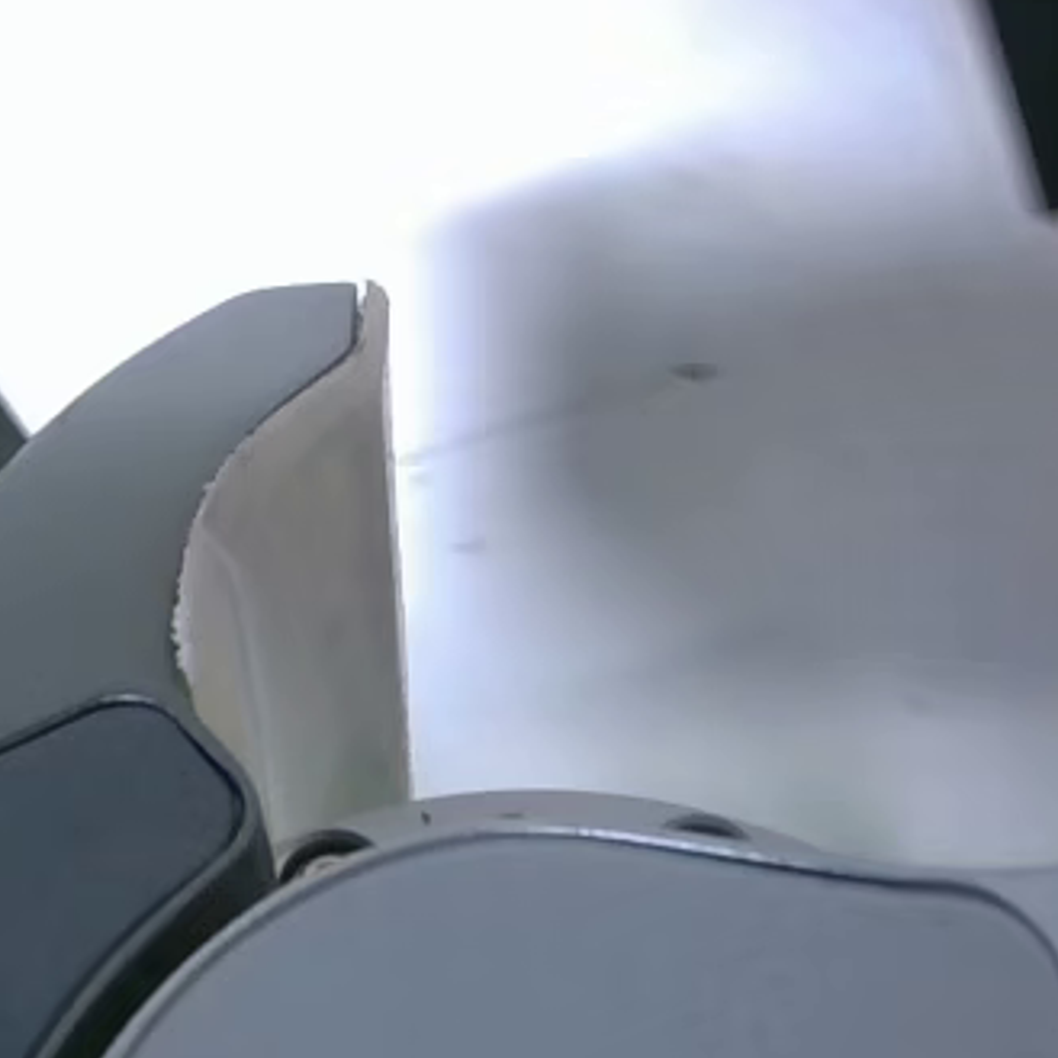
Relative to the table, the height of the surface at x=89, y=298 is 0.0 in.
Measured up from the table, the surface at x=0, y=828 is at 5.5 in.
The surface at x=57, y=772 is 5.3 in above the table.
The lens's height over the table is 7.0 in.
